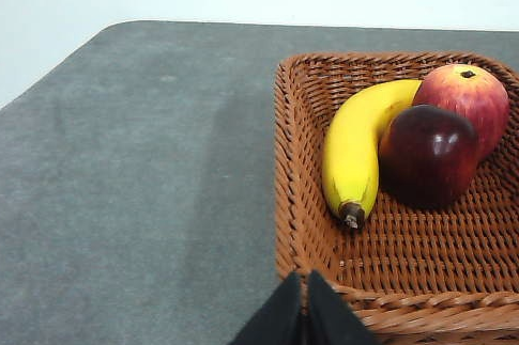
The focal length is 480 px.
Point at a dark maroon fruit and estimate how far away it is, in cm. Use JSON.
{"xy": [428, 154], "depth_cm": 30.2}
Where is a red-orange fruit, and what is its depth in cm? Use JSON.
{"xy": [466, 93], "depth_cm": 34.0}
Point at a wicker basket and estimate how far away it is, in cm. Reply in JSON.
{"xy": [489, 313], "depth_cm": 19.1}
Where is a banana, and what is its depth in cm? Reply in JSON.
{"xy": [354, 147], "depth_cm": 31.6}
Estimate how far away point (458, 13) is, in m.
0.72
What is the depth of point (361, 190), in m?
0.29
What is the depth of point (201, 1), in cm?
70.9
